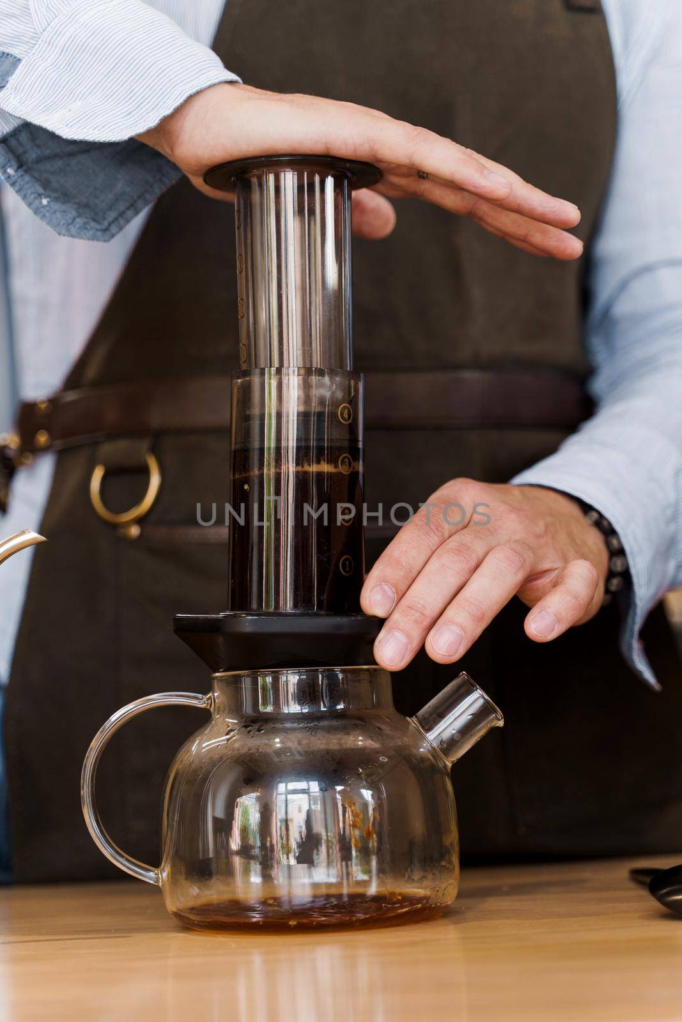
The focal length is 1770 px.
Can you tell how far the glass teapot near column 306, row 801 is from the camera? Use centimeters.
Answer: Its depth is about 81.2cm.
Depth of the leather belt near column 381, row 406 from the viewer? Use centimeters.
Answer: Around 112.7cm.
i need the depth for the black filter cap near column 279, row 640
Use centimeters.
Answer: Approximately 83.1cm.
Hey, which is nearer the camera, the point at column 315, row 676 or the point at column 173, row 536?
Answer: The point at column 315, row 676.
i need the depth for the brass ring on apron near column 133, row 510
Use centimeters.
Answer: It's about 113.4cm away.
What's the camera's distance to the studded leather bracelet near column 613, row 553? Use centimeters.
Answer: Roughly 103.9cm.
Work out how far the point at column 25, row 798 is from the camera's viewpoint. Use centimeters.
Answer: Around 113.5cm.
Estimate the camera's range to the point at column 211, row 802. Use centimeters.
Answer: That's 83.2cm.
